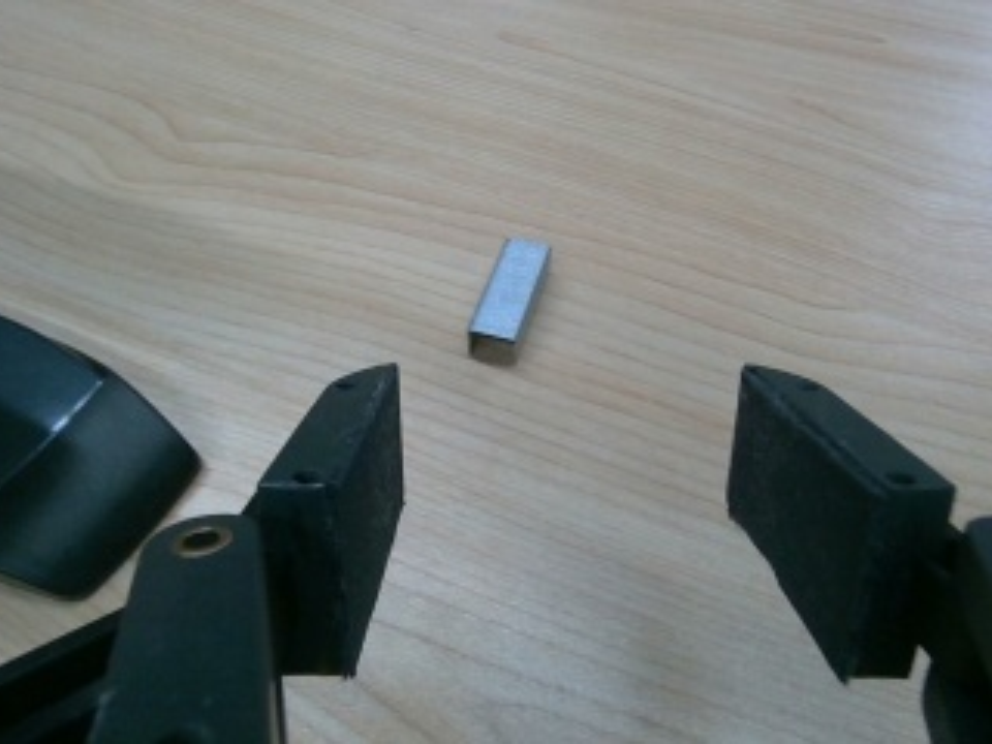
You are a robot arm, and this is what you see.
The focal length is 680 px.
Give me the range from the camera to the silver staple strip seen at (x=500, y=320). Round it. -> Maybe 7 inches.
